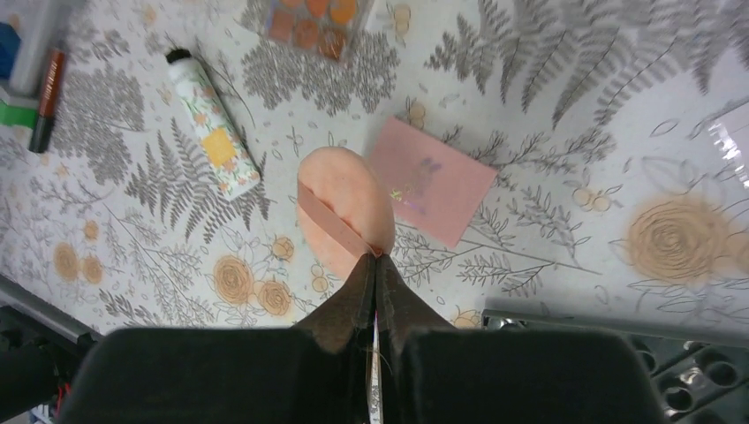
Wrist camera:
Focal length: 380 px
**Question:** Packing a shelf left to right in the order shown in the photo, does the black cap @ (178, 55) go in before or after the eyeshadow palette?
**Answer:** before

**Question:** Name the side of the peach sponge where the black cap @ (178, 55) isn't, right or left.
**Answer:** right

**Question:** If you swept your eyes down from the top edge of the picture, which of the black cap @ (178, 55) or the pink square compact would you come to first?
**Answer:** the black cap

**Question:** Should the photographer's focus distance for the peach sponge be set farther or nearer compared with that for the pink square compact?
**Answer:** nearer

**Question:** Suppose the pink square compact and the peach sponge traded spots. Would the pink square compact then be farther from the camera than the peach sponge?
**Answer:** no

